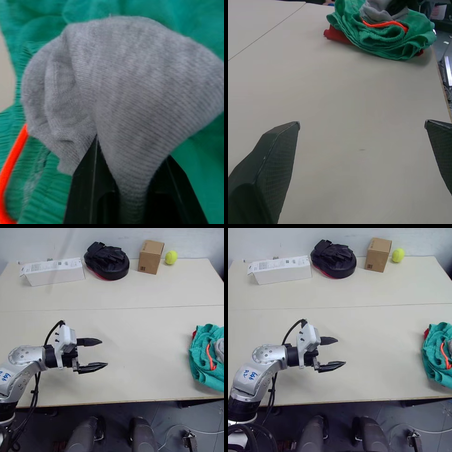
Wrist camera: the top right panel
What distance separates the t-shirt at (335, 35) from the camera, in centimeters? Looks like 41.3 cm.
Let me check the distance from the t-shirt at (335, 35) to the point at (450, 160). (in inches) roughly 15.4 in
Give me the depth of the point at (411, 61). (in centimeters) Around 37.0 cm.
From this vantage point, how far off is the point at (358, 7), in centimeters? It's about 45.1 cm away.
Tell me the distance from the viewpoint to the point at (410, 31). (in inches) Depth: 14.3 in.
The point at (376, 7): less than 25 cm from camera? no
